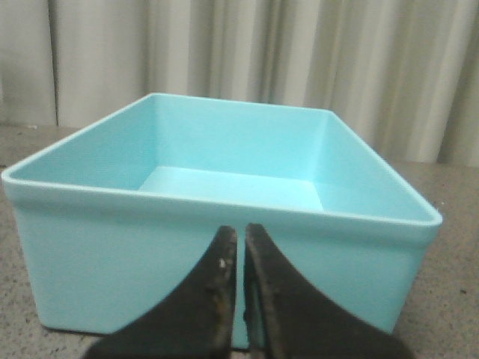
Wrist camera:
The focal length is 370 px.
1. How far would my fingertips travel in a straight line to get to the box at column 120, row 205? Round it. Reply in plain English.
Measured from the fingertips, the box is 0.10 meters away.
